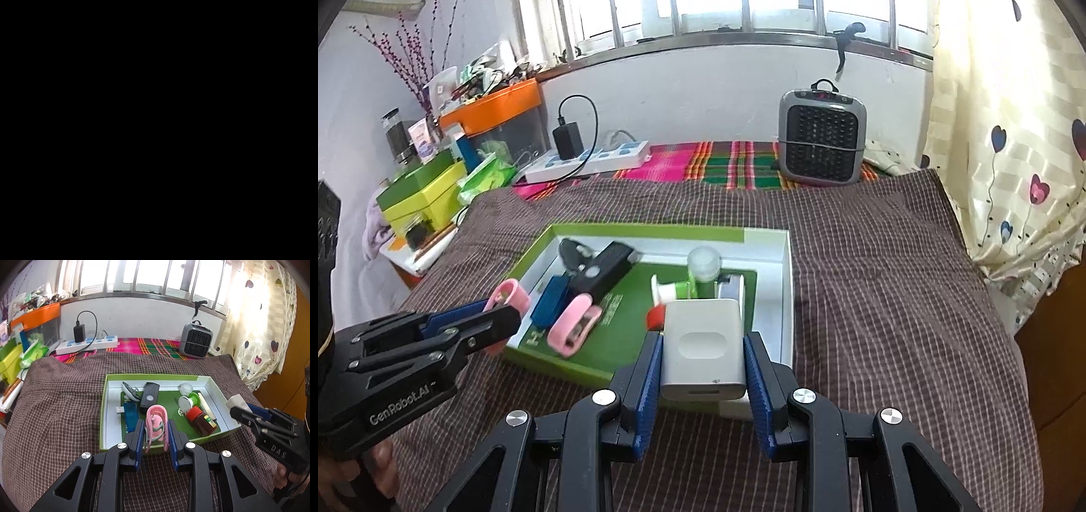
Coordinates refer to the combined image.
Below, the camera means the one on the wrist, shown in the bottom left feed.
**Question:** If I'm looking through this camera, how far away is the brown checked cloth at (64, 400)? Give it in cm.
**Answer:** 19.4cm.

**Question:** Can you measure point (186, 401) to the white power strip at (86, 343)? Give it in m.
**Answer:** 0.391m.

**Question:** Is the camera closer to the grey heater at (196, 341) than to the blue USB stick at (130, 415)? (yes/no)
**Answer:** No.

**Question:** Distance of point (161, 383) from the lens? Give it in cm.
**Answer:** 25.7cm.

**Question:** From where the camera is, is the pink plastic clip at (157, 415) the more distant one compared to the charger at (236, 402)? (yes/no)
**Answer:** No.

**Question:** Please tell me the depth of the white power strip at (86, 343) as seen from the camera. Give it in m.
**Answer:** 0.359m.

